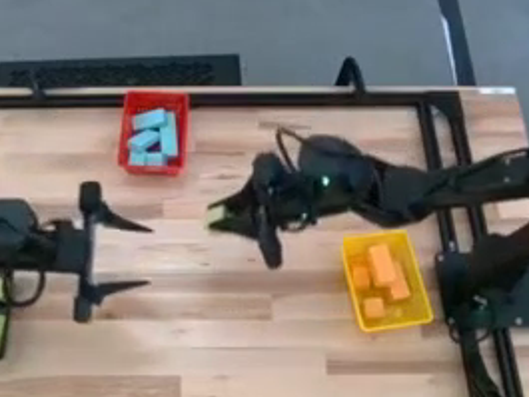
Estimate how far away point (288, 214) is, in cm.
86.3
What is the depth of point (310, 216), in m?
0.86
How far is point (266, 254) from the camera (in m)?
0.82
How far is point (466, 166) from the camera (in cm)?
75.7
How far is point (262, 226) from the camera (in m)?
0.83
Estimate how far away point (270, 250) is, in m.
0.82
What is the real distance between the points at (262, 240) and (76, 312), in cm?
25.3
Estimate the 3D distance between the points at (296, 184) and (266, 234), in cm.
9.3
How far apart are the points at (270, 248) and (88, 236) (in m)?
0.24
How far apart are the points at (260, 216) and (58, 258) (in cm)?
27.9
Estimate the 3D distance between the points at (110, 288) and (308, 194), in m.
0.29
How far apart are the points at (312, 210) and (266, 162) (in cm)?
9.3
